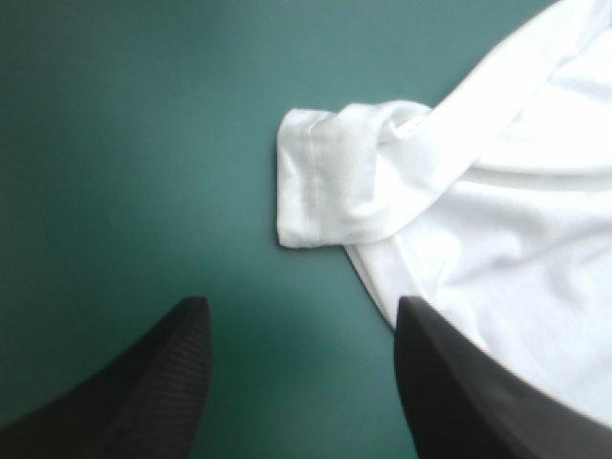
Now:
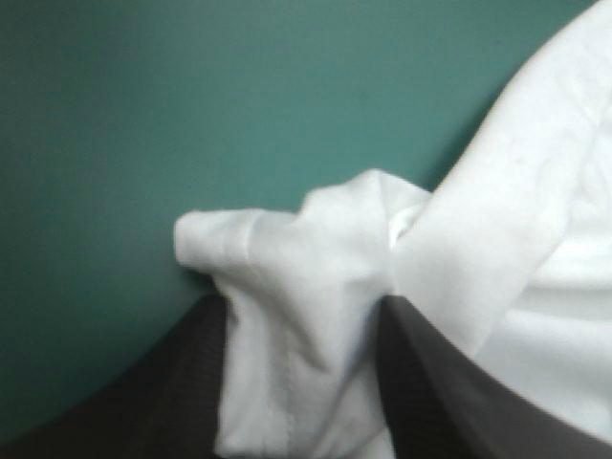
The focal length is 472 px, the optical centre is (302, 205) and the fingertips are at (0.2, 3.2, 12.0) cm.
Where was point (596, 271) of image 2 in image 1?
[515, 165]
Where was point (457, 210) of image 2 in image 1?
[435, 122]
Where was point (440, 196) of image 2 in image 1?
[433, 112]
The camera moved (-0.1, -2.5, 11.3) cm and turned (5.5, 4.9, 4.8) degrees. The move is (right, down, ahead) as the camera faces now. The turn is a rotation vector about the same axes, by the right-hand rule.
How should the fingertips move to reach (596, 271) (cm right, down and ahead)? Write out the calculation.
Same point in image 1: (515, 165)
Lens distortion: small
Without the rotation = (515, 165) rotated by (-5.5, -4.9, -4.8) degrees = (465, 196)
Parallax in x = 465 - 596 = -131 px
Pixels from centre = 465 - 302 = 163 px
Depth = (focal length * move right - pixels from centre * move ahead) / parallax = (472 * (-0.1) - 163 * 11.3) / (-131) = (-47.2 - 1841.9) / (-131) = -1889.1 / (-131) = 14.4 cm
Right of the camera = (x - centre x) * depth / focal length = (596 - 302) * 14.4 / 472 = 9.0 cm
Down from the camera = (y - centre y) * depth / focal length = (271 - 205) * 14.4 / 472 = 2.0 cm
From the fingertips = (right, down, depth) - fingertips = (9.0, 2.0, 14.4) - (0.2, 3.2, 12.0) = (8.8, -1.2, 2.4) cm
Between the fingers? no
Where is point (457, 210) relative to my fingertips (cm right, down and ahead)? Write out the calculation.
Same point in image 1: (435, 122)
Lens distortion: small
Without the rotation = (435, 122) rotated by (-5.5, -4.9, -4.8) degrees = (386, 160)
Parallax in x = 386 - 457 = -71 px
Pixels from centre = 386 - 302 = 84 px
Depth = (focal length * move right - pixels from centre * move ahead) / parallax = (472 * (-0.1) - 84 * 11.3) / (-71) = (-47.2 - 949.2) / (-71) = -996.4 / (-71) = 14.0 cm
Right of the camera = (x - centre x) * depth / focal length = (457 - 302) * 14.0 / 472 = 4.6 cm
Down from the camera = (y - centre y) * depth / focal length = (210 - 205) * 14.0 / 472 = 0.1 cm
From the fingertips = (right, down, depth) - fingertips = (4.6, 0.1, 14.0) - (0.2, 3.2, 12.0) = (4.4, -3.1, 2.0) cm
Between the fingers? no
